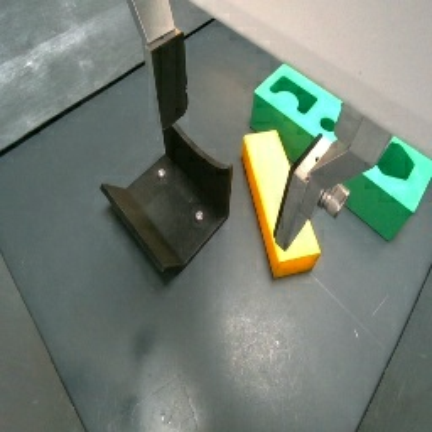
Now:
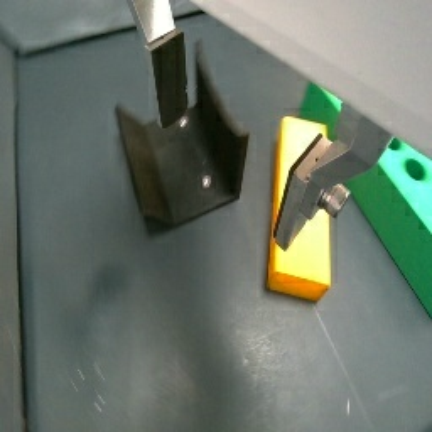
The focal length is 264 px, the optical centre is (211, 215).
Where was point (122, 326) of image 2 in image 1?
[171, 371]
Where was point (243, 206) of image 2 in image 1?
[234, 222]
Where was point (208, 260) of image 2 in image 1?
[222, 280]
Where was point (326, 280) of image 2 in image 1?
[317, 250]
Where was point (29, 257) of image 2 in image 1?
[62, 360]
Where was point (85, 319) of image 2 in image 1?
[137, 384]
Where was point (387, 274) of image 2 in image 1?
[351, 223]
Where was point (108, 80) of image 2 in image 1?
[75, 161]
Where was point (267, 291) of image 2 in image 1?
[274, 280]
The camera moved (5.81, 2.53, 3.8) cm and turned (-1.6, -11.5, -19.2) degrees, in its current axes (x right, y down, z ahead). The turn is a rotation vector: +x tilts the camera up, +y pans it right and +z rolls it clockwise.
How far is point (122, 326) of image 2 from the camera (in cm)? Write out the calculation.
Same point in image 1: (171, 371)
Lens distortion: small, but non-square pixels can throw off triangulation
Depth by eye ~ 23.6 cm
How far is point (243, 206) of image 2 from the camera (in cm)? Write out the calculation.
Same point in image 1: (234, 222)
Lens distortion: small
Without the rotation = (234, 222) rotated by (1.6, 11.5, 19.2) degrees = (285, 231)
Parallax in x = 285 - 243 = 42 px
Pixels from centre = 285 - 211 = 74 px
Depth = (focal length * move right - pixels from centre * move ahead) / parallax = (264 * 5.81 - 74 * 3.8) / 42 = (1533.84 - 281.2) / 42 = 1252.64 / 42 = 29.8 cm
